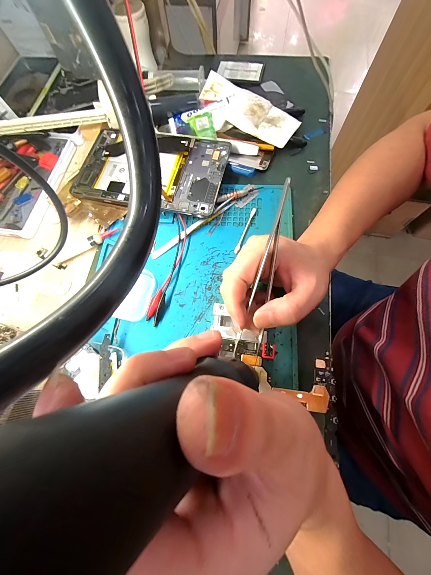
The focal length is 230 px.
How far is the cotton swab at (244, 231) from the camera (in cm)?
29.8
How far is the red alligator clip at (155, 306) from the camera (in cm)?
26.8
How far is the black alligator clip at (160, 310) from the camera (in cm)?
26.6
